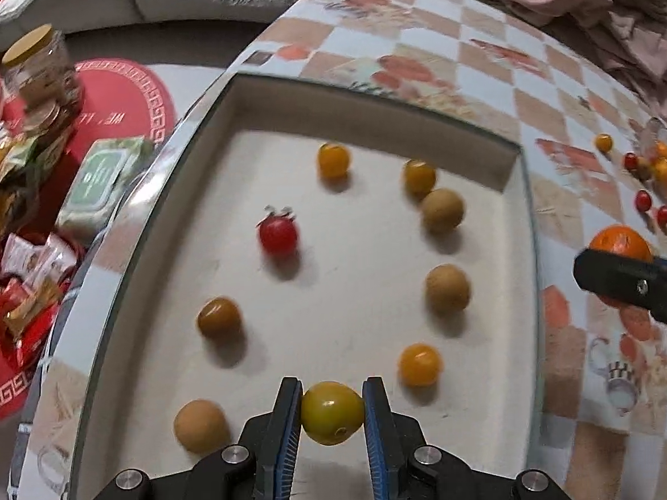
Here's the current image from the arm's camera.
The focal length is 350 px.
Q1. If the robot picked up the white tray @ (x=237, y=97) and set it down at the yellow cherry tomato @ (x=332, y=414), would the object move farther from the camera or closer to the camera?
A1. closer

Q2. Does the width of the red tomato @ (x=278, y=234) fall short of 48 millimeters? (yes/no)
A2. yes

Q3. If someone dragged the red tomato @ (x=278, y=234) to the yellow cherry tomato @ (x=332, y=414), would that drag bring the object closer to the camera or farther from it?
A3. closer

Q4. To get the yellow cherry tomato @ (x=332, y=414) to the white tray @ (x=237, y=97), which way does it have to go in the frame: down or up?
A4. up

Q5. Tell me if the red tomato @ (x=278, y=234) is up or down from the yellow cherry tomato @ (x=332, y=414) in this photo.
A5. up

